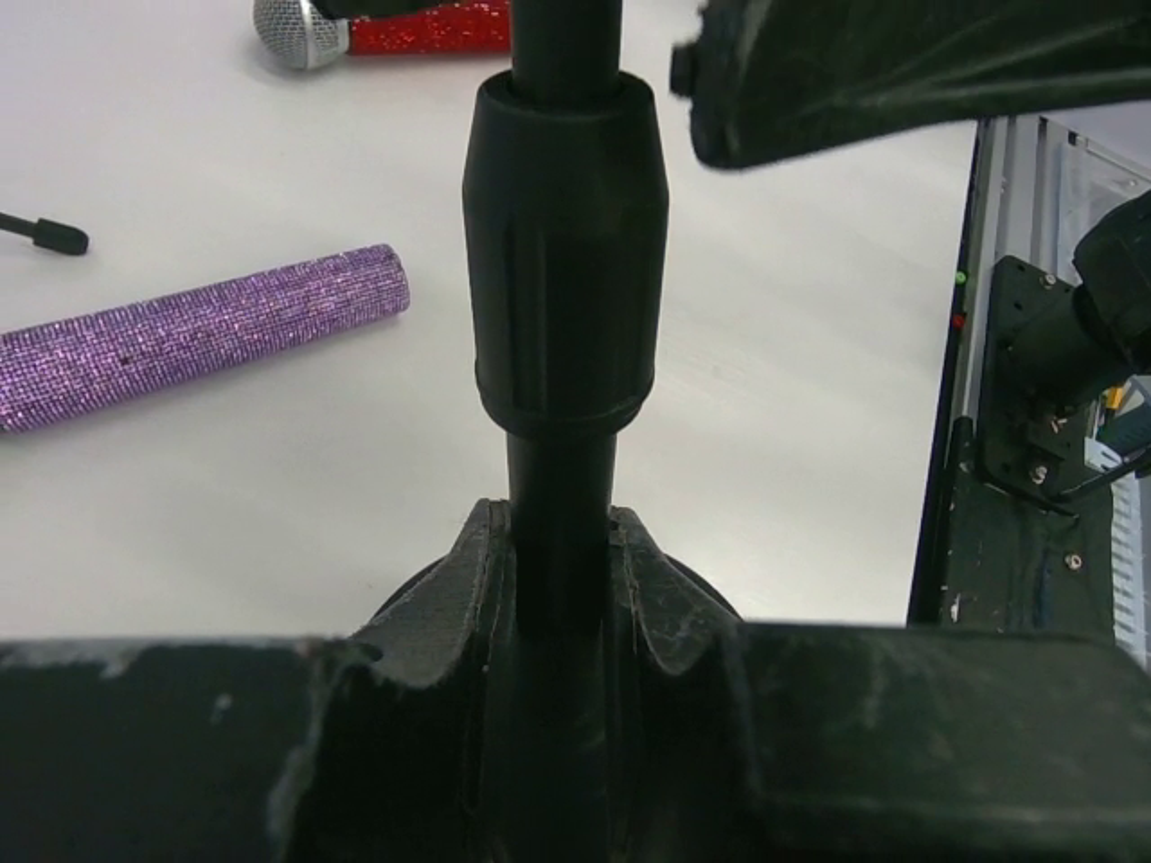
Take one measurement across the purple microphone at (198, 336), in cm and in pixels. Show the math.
Actual size ≈ 3.7 cm
Endpoints: (188, 292), (207, 373)
Size in the image = √((207 − 188)² + (373 − 292)²) = 83 px
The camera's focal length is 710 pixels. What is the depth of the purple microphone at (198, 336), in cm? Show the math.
Depth = focal length × actual size / size in the image = 710 × 3.7 / 83 = 31.7 cm
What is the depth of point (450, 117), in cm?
45.1
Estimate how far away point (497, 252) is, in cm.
8.0
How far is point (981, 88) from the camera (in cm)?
6.8
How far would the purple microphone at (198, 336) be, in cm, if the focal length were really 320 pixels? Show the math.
Depth = focal length × actual size / size in the image = 320 × 3.7 / 83 = 14.3 cm
